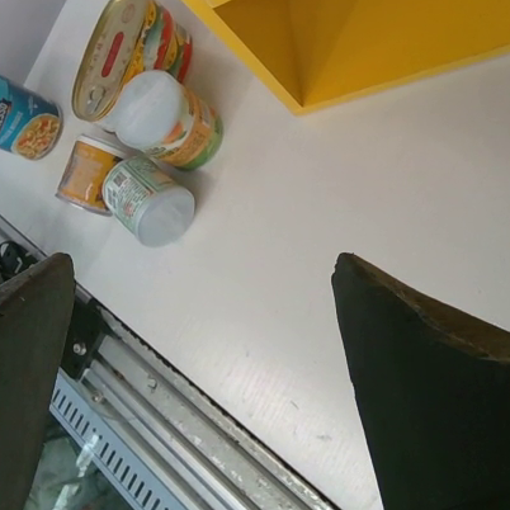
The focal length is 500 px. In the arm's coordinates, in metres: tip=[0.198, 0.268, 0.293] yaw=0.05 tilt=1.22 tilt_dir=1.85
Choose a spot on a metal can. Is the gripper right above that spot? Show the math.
Metal can: at (137, 36)
Going straight down, the gripper lands at: (392, 308)
Offset right in the picture ≈ -0.200 m
Offset up in the picture ≈ 0.263 m
Picture right, in the arm's axes = (cos(yaw), sin(yaw)) = (cos(0.05), sin(0.05)) = (0.999, 0.050)
Picture up, in the arm's axes = (-sin(yaw), cos(yaw)) = (-0.050, 0.999)
Move = offset right · picture right + offset up · picture up = -0.200 · (0.999, 0.050) + 0.263 · (-0.050, 0.999) = (-0.213, 0.253) m
Goal = tip + move = (0.198, 0.268) + (-0.213, 0.253) = (-0.015, 0.521) m
Length of the move = √((-0.213)² + 0.253²) = 0.331 m
Lined up (within 0.02 m)? 0.331 ≥ 0.02, so no
